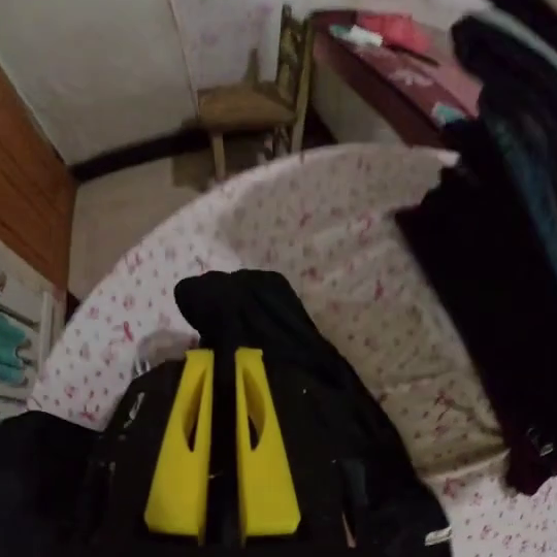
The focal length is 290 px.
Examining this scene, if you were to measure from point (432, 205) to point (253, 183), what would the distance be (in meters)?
0.273

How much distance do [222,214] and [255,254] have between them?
84 millimetres

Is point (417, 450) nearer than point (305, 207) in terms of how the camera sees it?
Yes

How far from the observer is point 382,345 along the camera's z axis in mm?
357

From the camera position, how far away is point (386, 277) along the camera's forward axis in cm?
40.3

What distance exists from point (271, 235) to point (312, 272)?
0.078 metres

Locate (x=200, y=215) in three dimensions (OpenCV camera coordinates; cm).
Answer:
(-11.2, -9.7, 42.3)

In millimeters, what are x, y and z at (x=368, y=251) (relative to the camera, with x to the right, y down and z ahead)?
(131, -43, 422)

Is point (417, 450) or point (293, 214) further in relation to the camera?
point (293, 214)

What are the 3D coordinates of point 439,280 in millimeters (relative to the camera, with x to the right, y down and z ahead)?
(236, -9, 400)

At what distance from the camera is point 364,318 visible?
37.3 cm

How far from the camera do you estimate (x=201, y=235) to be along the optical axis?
1.332 ft

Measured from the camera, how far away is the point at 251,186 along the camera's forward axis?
457 mm

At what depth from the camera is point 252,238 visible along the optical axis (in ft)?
1.352

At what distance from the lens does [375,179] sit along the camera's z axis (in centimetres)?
48.8

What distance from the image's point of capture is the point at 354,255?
416mm

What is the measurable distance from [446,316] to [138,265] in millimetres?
436

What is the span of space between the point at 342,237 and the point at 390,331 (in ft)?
0.486

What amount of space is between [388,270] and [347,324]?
0.350 ft

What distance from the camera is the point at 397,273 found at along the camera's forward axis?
16.05 inches
